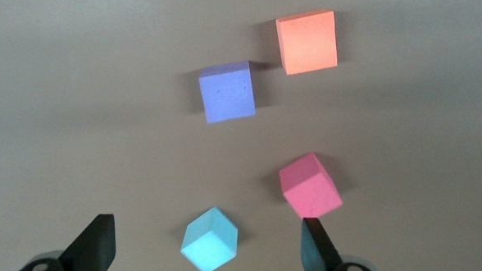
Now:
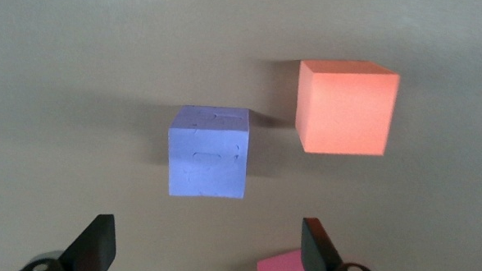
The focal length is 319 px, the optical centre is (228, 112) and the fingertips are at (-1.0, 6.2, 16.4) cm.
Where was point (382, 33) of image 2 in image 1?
out of view
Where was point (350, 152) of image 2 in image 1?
[316, 68]
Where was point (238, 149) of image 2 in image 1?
[244, 83]
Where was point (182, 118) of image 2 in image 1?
[205, 72]
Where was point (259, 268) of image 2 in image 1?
[281, 176]
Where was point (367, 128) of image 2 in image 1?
[323, 49]
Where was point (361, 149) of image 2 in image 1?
[323, 64]
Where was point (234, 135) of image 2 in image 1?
[240, 73]
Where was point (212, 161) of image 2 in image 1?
[230, 94]
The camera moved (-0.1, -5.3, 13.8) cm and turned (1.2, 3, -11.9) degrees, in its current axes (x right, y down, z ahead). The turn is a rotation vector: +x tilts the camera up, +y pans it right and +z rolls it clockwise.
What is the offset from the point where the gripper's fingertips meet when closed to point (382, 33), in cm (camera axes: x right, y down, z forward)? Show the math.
Match in image 1: out of view, so can't triangulate
Depth by eye ≈ 26.8 cm
Right of the camera = (x - centre x) · depth / focal length = (382 - 228) · 26.8 / 319 = 12.9 cm
Down from the camera = (y - centre y) · depth / focal length = (33 - 112) · 26.8 / 319 = -6.6 cm
Offset = (right, down, depth) - fingertips = (12.9, -6.6, 26.8) - (-1.0, 6.2, 16.4) = (13.9, -12.8, 10.4) cm
Between the fingers? no
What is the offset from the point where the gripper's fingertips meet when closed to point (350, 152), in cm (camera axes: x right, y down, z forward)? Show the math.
Match in image 1: (316, 68)
Lens distortion: small
Without the rotation = (316, 68) rotated by (-1.2, -3, 11.9) degrees = (305, 92)
Parallax in y = 92 - 152 = -60 px
Pixels from centre = 92 - 112 = -20 px
Depth = (focal length · move down - pixels from centre · move ahead) / parallax = (319 · (-5.3) - (-20) · 13.8) / (-60) = (-1690.7 - (-276)) / (-60) = -1414.7 / (-60) = 23.6 cm
Right of the camera = (x - centre x) · depth / focal length = (350 - 228) · 23.6 / 319 = 9.0 cm
Down from the camera = (y - centre y) · depth / focal length = (152 - 112) · 23.6 / 319 = 3.0 cm
Offset = (right, down, depth) - fingertips = (9.0, 3.0, 23.6) - (-1.0, 6.2, 16.4) = (10.0, -3.2, 7.2) cm
Between the fingers? no
